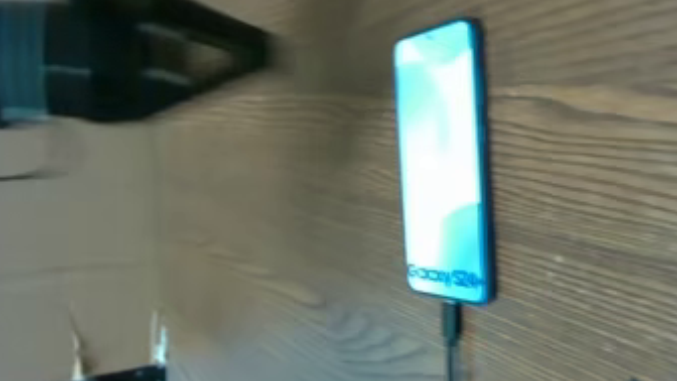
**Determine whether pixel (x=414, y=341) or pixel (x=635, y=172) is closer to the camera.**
Pixel (x=635, y=172)

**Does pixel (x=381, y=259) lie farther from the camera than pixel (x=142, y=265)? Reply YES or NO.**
NO

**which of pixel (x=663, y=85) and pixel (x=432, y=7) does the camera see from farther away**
Pixel (x=432, y=7)

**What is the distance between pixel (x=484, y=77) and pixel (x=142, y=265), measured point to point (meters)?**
Approximately 0.699m

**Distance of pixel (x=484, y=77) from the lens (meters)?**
Approximately 0.351m

